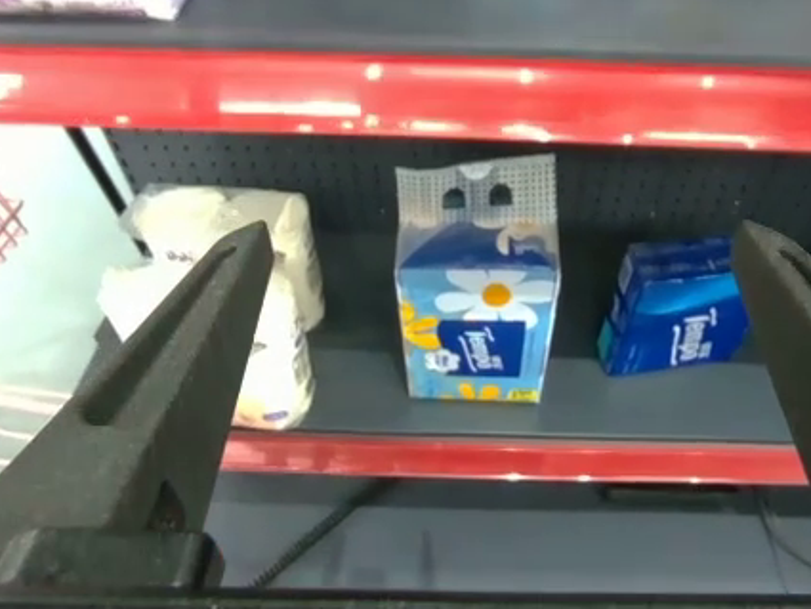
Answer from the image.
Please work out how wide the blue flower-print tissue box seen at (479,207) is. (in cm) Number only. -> 13.0
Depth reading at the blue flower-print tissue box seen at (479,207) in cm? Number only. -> 51.8
